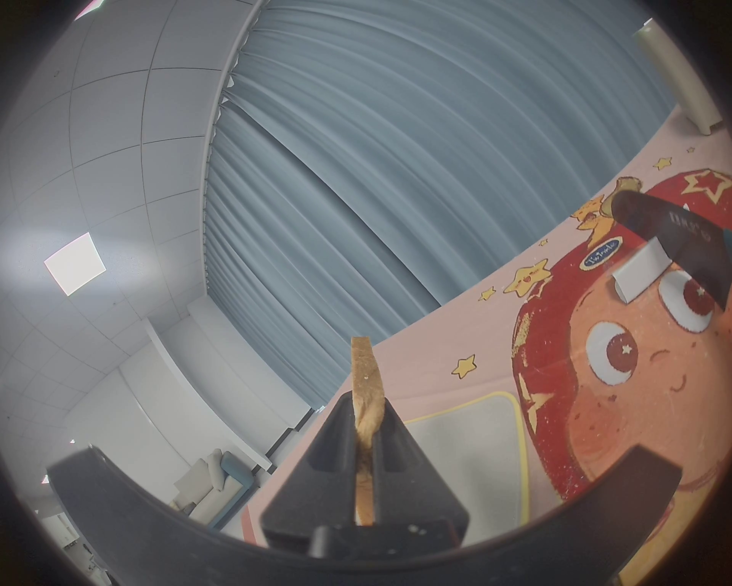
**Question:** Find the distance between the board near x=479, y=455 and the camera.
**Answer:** 114 mm

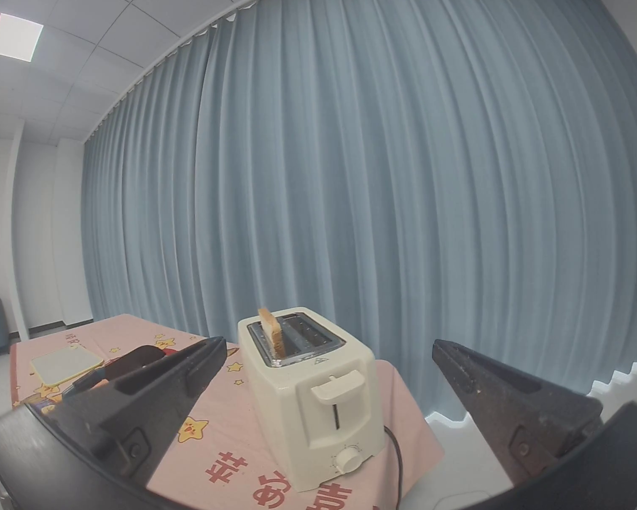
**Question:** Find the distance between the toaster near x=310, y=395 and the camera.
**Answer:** 188 mm

